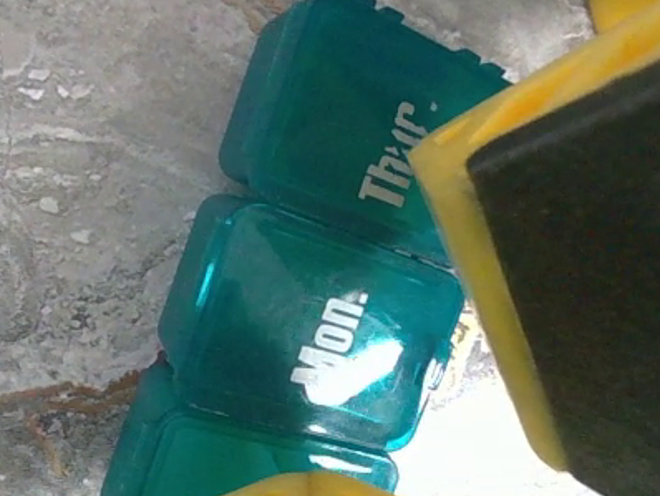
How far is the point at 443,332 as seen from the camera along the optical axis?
99 mm

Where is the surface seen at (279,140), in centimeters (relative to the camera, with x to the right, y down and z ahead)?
(-0.7, -1.4, 8.7)

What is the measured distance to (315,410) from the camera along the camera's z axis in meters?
0.094

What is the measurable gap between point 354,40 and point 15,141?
5.3 cm

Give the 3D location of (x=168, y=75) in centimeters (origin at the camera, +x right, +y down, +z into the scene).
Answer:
(-2.6, -2.7, 10.3)

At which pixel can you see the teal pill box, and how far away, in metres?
(314,309), 0.092 metres

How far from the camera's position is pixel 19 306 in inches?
3.96

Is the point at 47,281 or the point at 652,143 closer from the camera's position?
the point at 652,143

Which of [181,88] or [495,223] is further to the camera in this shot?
[181,88]

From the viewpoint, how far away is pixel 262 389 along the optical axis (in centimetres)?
9.1

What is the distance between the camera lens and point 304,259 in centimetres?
9.0

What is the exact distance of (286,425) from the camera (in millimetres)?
93

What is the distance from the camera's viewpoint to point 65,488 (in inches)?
4.17

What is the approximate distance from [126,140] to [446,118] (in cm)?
5.0

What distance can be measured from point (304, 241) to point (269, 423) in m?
0.026

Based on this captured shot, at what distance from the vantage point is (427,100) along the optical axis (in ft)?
0.308

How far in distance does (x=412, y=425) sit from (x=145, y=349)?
0.149 feet
